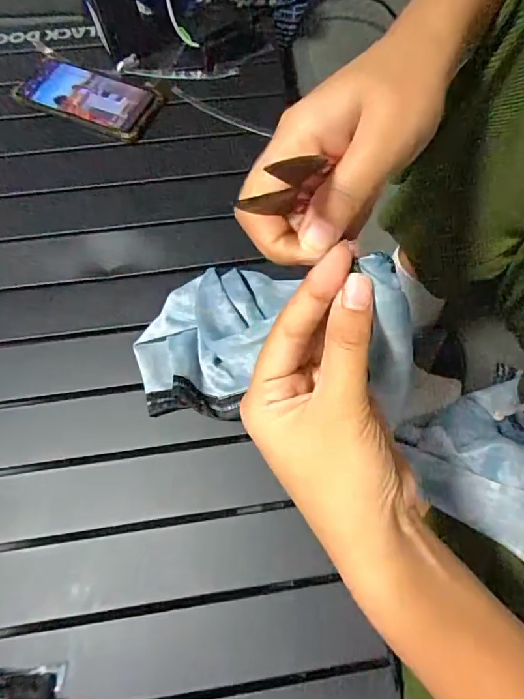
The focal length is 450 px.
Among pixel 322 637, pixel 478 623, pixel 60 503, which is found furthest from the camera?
pixel 60 503

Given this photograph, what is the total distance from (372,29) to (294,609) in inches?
29.25

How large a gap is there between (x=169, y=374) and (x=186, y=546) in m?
0.141

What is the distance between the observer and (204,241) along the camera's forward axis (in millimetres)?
469

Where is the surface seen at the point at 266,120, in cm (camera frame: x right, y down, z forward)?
(0.6, -28.0, 53.3)

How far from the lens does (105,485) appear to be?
0.396 meters

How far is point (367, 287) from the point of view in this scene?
18.0 cm

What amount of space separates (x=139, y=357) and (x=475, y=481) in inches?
12.30

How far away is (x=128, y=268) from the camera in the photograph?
471 mm

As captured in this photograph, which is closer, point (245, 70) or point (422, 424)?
point (422, 424)

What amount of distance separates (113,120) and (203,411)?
0.362 metres

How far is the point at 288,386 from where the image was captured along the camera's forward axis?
195 millimetres

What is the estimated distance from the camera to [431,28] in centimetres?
18.5

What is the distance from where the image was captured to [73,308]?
0.455 meters

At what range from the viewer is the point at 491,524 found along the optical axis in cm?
35.4

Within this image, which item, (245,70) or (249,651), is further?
(245,70)

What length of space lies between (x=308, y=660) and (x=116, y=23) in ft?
2.462

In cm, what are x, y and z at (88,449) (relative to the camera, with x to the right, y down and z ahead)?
(-14.8, 8.5, 40.7)

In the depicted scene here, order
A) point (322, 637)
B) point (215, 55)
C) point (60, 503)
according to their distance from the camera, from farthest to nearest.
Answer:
point (215, 55) > point (60, 503) > point (322, 637)

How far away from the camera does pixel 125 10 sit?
586 mm

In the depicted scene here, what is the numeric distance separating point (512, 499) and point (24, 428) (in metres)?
0.416

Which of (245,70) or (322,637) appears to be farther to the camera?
(245,70)

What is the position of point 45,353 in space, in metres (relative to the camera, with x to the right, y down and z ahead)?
(-0.203, 0.002, 0.441)
